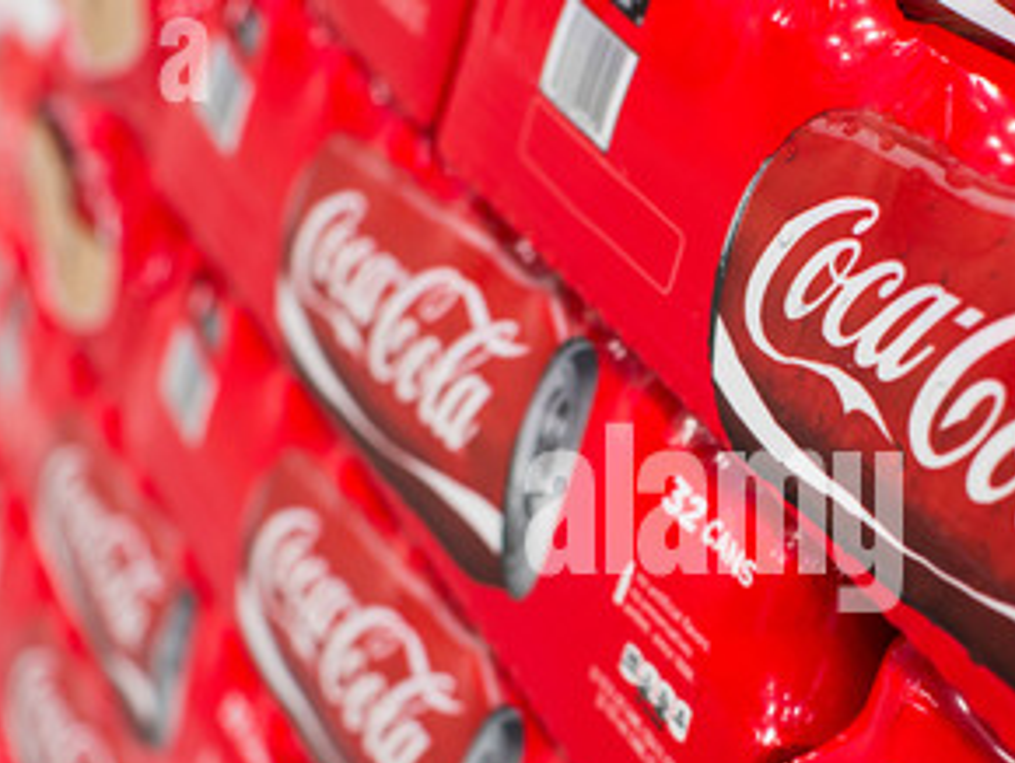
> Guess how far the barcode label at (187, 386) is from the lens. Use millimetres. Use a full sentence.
In camera coordinates, the barcode label at (187, 386) has a depth of 781 mm.
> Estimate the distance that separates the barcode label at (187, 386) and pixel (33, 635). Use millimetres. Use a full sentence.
Taking depth into account, the barcode label at (187, 386) and pixel (33, 635) are 229 mm apart.
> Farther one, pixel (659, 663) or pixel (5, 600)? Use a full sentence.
Out of pixel (659, 663) and pixel (5, 600), the one further from the camera is pixel (5, 600).
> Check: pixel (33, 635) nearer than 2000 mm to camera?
yes
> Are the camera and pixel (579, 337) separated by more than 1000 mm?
no
